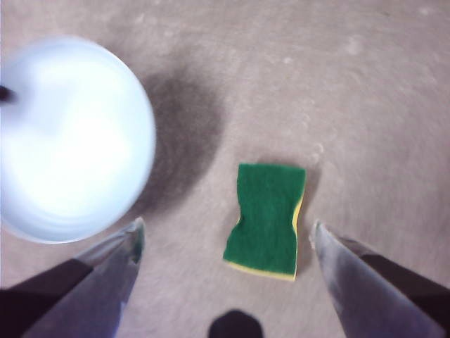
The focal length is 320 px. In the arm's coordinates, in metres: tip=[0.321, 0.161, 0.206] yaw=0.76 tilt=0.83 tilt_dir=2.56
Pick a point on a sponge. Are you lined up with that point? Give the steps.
Sponge: pixel (272, 186)
Where the gripper would land if it went straight down: (277, 278)
Offset right in the picture ≈ 0.004 m
Offset up in the picture ≈ 0.079 m
Picture right, in the arm's axes = (cos(yaw), sin(yaw)) = (cos(0.76), sin(0.76)) = (0.725, 0.689)
Picture up, in the arm's axes = (-sin(yaw), cos(yaw)) = (-0.689, 0.725)
Move = offset right * picture right + offset up * picture up = 0.004 * (0.725, 0.689) + 0.079 * (-0.689, 0.725) = (-0.052, 0.060) m
Target = tip + move = (0.321, 0.161) + (-0.052, 0.060) = (0.269, 0.221) m
Distance to move = sqrt((-0.052)^2 + 0.060^2) = 0.079 m
Lined up (within 0.02 m)? 0.079 >= 0.02, so no
